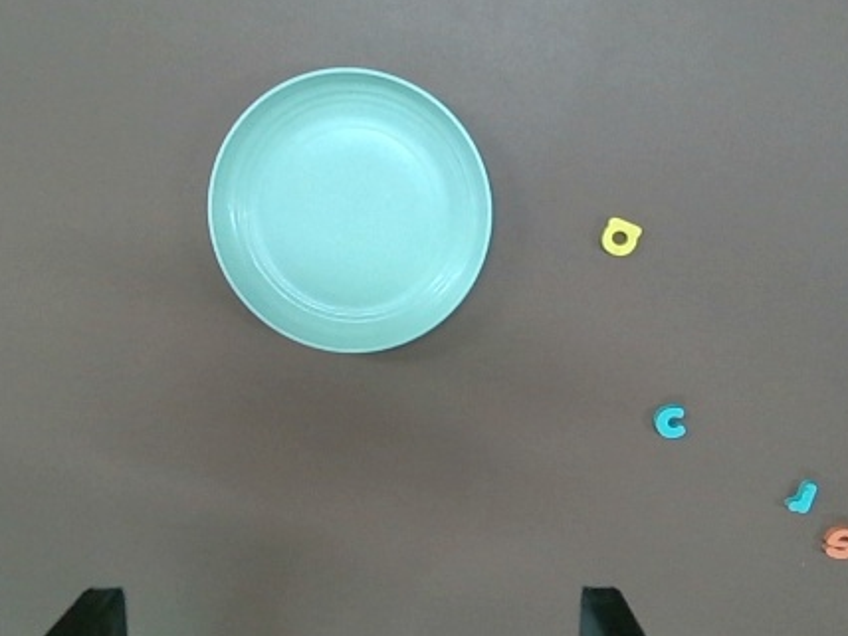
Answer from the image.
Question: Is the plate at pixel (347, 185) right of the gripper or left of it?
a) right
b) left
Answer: b)

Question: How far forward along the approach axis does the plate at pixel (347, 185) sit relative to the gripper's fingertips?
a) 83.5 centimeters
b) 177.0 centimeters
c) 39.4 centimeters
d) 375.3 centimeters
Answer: c)

